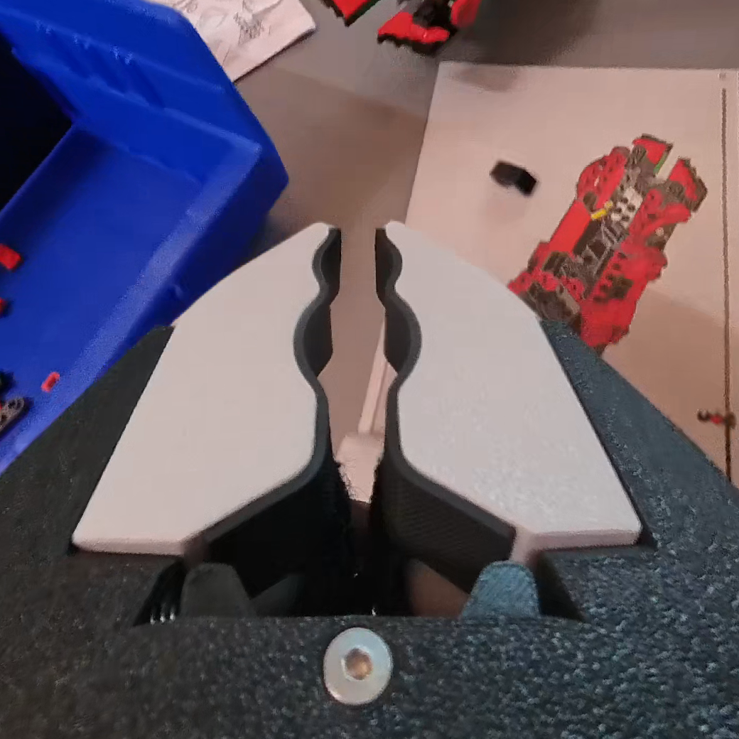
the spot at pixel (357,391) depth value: 0.224 meters
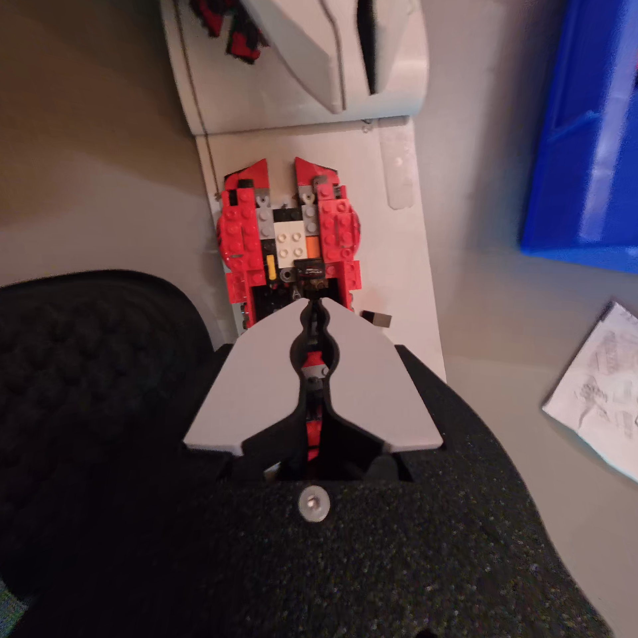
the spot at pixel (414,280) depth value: 0.172 meters
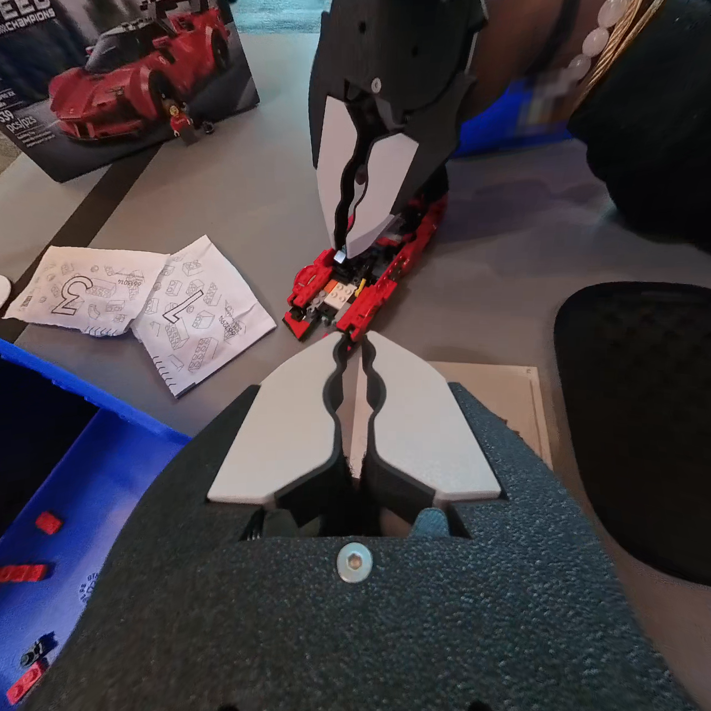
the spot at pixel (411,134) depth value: 0.163 meters
